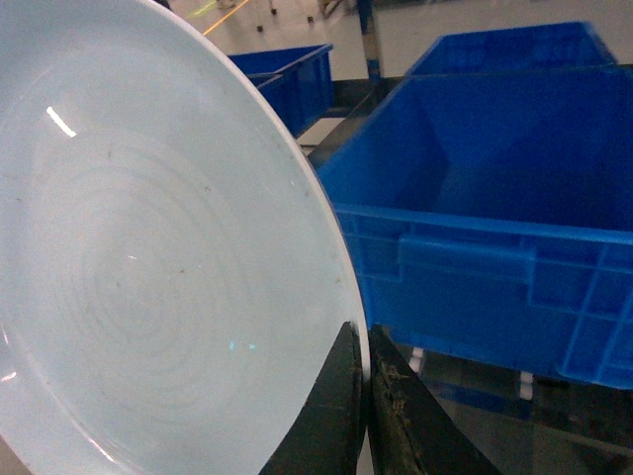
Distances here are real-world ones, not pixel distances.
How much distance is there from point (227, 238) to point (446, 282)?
28.6 centimetres

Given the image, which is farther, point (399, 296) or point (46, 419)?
point (399, 296)

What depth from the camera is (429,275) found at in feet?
1.187

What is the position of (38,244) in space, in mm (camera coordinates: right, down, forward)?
(-103, -1, 144)

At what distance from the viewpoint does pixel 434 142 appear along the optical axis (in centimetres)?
73.4

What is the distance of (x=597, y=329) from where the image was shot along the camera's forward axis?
12.82 inches

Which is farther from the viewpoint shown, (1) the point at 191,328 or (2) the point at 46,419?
(2) the point at 46,419

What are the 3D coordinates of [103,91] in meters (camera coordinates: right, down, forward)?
(-0.064, -0.046, 0.115)

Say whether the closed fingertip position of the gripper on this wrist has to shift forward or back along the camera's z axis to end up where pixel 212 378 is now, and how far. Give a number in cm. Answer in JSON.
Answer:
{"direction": "forward", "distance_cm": 3.0}

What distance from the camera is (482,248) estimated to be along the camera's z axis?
314 mm

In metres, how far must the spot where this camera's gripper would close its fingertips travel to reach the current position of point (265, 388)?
0.037

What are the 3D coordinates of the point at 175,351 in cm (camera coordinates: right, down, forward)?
(-5.0, 3.5, 13.5)

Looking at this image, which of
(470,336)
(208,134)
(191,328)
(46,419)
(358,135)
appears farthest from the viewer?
(358,135)

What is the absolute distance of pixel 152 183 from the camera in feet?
0.384

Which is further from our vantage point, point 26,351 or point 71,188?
point 26,351

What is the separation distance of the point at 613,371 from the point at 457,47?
2.948ft

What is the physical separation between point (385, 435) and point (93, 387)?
0.135 m

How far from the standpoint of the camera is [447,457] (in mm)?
61

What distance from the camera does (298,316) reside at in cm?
10.7

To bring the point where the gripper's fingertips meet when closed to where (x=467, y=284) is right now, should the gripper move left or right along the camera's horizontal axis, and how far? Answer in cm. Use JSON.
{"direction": "right", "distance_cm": 12.0}

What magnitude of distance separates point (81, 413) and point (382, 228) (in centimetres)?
25.9

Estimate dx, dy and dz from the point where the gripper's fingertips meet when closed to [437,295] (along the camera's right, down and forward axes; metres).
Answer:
(0.101, 0.022, 0.274)

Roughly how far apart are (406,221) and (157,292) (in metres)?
0.242

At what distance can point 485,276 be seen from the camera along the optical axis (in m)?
0.332

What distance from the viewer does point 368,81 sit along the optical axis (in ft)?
3.665

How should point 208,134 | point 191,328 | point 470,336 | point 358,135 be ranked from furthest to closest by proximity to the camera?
1. point 358,135
2. point 470,336
3. point 191,328
4. point 208,134

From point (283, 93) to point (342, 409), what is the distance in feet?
3.155
